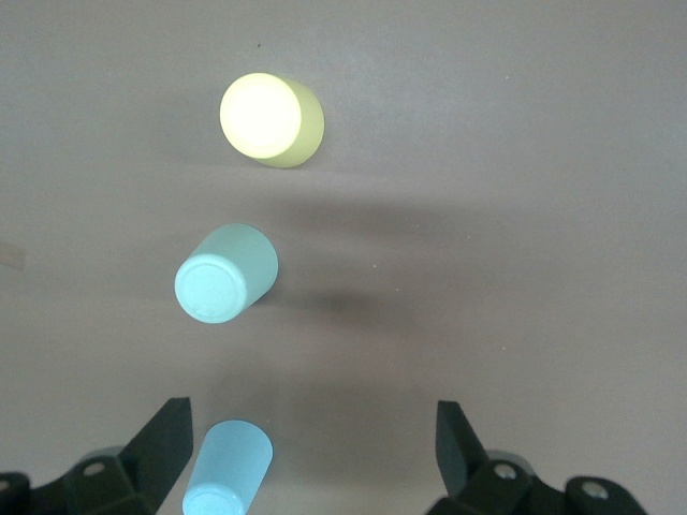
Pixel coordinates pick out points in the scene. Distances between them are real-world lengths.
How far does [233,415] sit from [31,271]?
0.806 ft

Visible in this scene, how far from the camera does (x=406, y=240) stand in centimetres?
38.6

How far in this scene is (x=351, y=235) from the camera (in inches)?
15.20

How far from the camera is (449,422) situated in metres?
0.131

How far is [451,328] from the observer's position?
40.7cm

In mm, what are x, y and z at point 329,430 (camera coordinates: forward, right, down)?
(441, -18, 183)

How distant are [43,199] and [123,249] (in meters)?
0.085

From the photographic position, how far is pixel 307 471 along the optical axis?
45.5cm

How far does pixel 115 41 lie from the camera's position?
0.347 metres

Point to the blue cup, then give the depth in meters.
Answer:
[228, 472], 0.380 meters

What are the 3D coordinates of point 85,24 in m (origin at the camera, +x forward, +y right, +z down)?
(0.344, -0.218, -0.197)

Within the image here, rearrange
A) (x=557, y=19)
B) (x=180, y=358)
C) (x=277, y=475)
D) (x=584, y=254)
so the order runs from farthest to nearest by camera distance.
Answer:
(x=277, y=475)
(x=180, y=358)
(x=584, y=254)
(x=557, y=19)

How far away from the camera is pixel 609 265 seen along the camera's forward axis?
38.7 cm

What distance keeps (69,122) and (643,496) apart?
27.33 inches

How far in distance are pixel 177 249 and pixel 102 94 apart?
148 millimetres

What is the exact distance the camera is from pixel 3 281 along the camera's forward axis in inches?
15.97

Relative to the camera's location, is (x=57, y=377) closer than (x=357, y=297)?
No

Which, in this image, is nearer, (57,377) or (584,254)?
(584,254)
